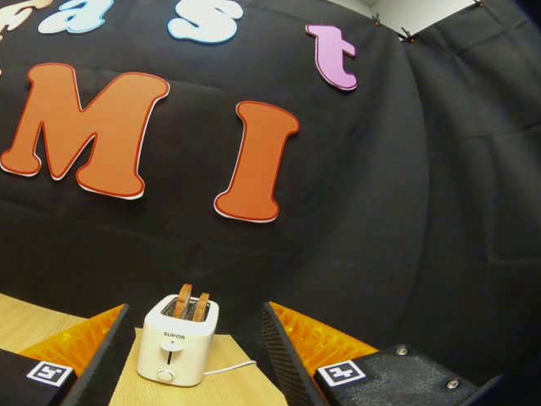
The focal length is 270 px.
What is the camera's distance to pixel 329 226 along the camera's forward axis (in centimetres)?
67.2

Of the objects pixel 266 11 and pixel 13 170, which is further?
pixel 266 11

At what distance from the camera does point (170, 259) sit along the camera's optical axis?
565 mm

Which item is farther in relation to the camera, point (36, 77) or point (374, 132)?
point (374, 132)

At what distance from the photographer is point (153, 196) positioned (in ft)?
1.75

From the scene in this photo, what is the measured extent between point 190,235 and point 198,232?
1.8 cm

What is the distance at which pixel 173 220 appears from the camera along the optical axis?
1.825 ft

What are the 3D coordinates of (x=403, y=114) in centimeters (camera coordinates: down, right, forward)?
(-32.3, 47.7, 78.5)

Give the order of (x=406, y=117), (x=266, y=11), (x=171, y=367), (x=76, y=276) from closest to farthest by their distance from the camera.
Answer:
(x=171, y=367), (x=76, y=276), (x=266, y=11), (x=406, y=117)

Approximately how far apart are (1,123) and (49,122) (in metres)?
0.16

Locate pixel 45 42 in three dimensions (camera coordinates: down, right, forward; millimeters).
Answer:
(-506, -563, 389)

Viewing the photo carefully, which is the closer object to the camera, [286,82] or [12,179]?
[12,179]

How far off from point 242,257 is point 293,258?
0.14 meters

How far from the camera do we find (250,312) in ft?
2.17

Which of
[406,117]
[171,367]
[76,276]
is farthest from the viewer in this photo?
[406,117]

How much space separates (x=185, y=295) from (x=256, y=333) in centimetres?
30.2

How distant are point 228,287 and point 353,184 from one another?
43.6 centimetres

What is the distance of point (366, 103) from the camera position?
0.77 metres

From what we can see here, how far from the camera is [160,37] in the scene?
1.711 feet

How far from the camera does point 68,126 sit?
17.28 inches

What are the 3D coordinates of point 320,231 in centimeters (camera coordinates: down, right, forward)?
(8.1, 13.2, 67.8)

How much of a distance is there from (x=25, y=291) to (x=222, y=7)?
3.609ft

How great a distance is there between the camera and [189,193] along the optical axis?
1.850 feet
